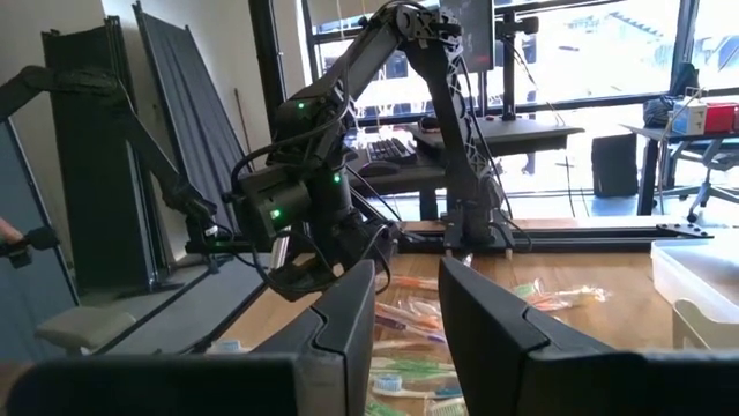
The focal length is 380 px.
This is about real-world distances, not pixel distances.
* **the spot at (x=473, y=339) to the spot at (x=649, y=37) straight line:** 402cm
* **Euclidean distance the spot at (x=535, y=72) to the spot at (x=10, y=331):** 387cm
* **real distance the spot at (x=606, y=119) to the spot at (x=281, y=213):** 367cm
* **sensor-to-spot at (x=281, y=213) distance:** 39cm
* **estimated depth of the spot at (x=649, y=37):** 309cm
